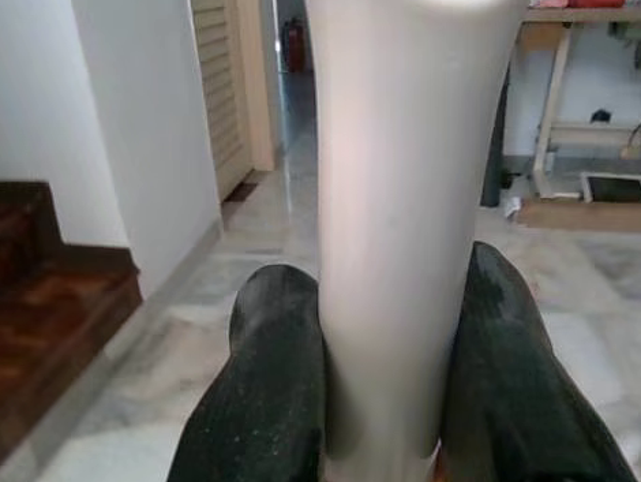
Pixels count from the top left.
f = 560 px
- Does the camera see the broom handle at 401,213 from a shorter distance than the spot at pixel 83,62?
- yes
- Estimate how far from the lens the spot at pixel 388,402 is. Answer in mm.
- 78mm
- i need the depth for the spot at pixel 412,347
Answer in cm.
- 7.4cm
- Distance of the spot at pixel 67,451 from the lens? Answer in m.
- 1.029m
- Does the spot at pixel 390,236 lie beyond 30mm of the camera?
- yes
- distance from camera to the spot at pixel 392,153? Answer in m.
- 0.063m
